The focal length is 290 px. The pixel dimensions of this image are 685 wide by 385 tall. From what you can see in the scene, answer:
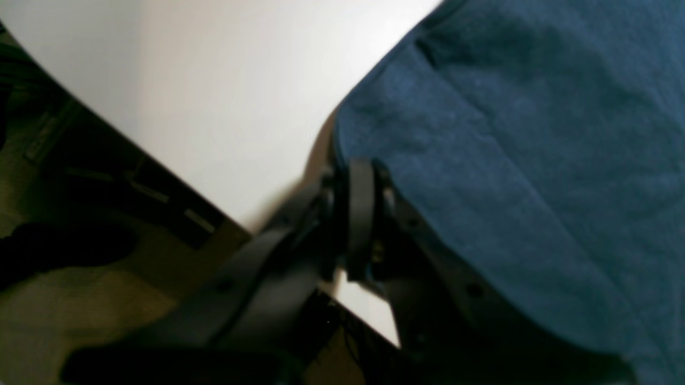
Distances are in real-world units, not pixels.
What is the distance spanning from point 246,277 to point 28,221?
0.870 m

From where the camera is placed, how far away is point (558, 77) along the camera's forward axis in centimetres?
14.8

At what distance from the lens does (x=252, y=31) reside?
117 mm

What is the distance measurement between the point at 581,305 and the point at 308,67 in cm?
18.7

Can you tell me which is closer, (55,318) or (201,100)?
(201,100)

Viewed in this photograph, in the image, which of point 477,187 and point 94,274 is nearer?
point 477,187

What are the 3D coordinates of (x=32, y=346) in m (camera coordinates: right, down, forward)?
(-0.741, 0.355, 0.662)

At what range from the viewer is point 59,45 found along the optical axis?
104mm

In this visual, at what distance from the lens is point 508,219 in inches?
5.91

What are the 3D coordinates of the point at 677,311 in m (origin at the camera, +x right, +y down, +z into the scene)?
(0.194, 0.068, 0.166)

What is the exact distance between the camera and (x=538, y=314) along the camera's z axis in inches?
6.03

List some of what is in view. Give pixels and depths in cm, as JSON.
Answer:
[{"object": "table", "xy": [213, 96], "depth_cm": 11.7}, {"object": "t-shirt", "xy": [524, 160], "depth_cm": 15.0}]

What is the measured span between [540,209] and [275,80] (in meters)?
0.146

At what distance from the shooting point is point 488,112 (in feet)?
0.476

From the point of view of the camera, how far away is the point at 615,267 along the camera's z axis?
159 mm

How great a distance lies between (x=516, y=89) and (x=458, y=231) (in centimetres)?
7.8

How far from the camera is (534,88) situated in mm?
148
